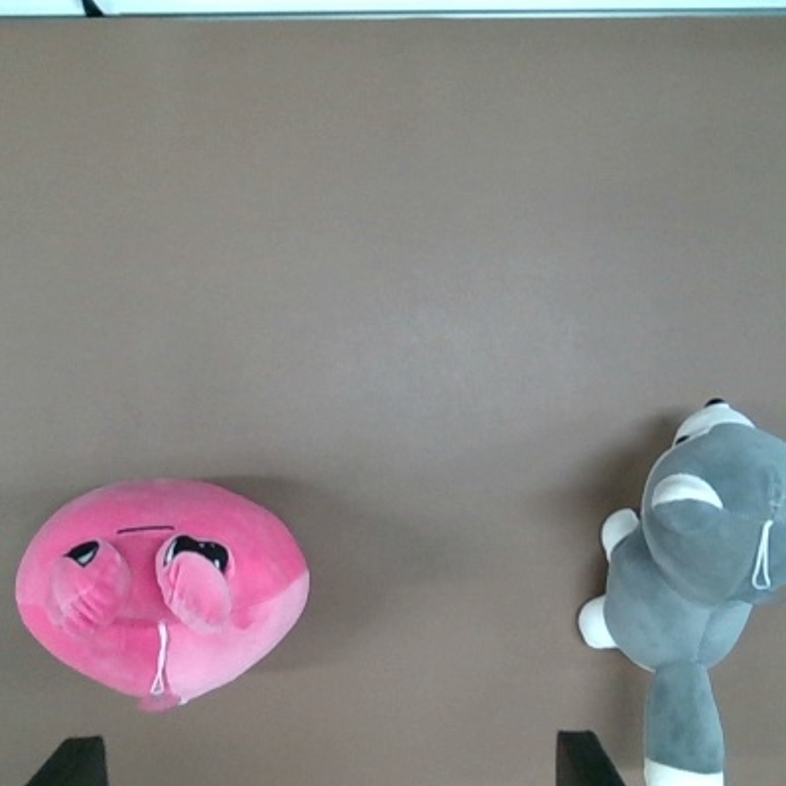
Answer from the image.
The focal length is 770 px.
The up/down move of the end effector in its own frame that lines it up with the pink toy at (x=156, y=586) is 4.0 cm down.
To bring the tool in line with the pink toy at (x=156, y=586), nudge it left.
